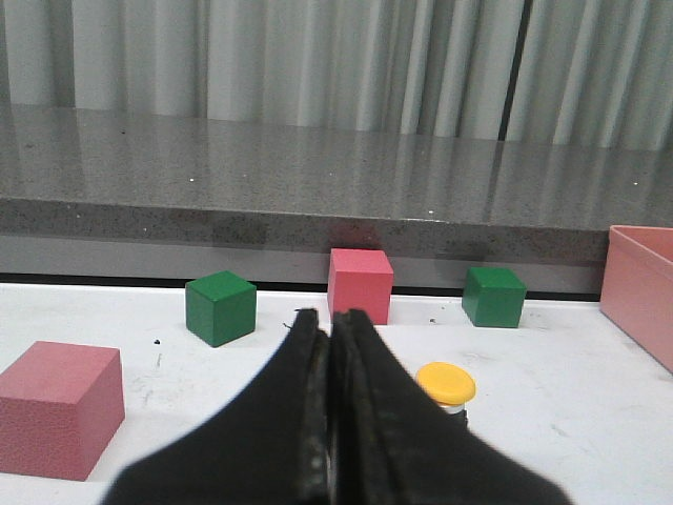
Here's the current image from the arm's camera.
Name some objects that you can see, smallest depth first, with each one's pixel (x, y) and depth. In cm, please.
1. pink block: [61, 405], 30.7 cm
2. green block: [220, 306], 46.6 cm
3. pink block: [359, 279], 51.7 cm
4. pink box: [637, 289], 54.0 cm
5. green block: [491, 297], 54.1 cm

